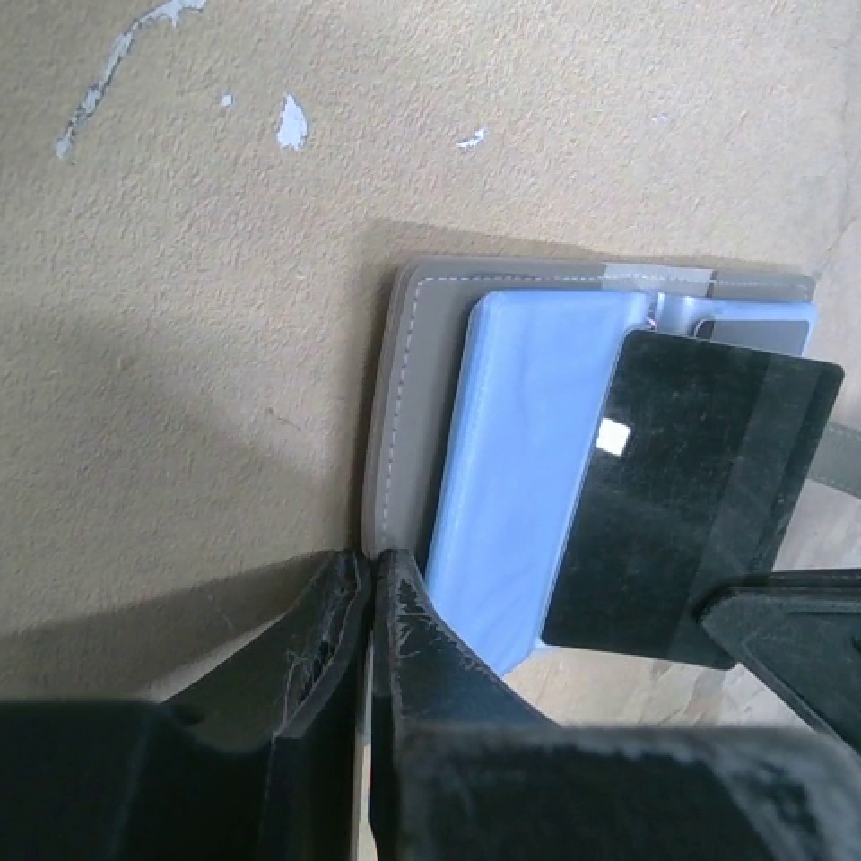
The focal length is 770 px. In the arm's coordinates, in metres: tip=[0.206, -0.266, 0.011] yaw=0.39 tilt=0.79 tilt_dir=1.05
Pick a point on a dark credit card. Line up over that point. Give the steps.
Dark credit card: at (689, 495)
Going straight down, the gripper lands at: (354, 554)
Error right in the image ≈ 0.082 m
Error up in the image ≈ -0.003 m
Image right, in the arm's axes = (cos(yaw), sin(yaw)) = (cos(0.39), sin(0.39)) = (0.925, 0.380)
Image up, in the arm's axes = (-sin(yaw), cos(yaw)) = (-0.380, 0.925)
Move = error right · image right + error up · image up = 0.082 · (0.925, 0.380) + (-0.003) · (-0.380, 0.925) = (0.077, 0.028) m
New position = tip + move = (0.206, -0.266) + (0.077, 0.028) = (0.283, -0.238) m
Distance to move = √(0.077² + 0.028²) = 0.082 m
Lined up already (within 0.02 m)? 0.082 ≥ 0.02, so no
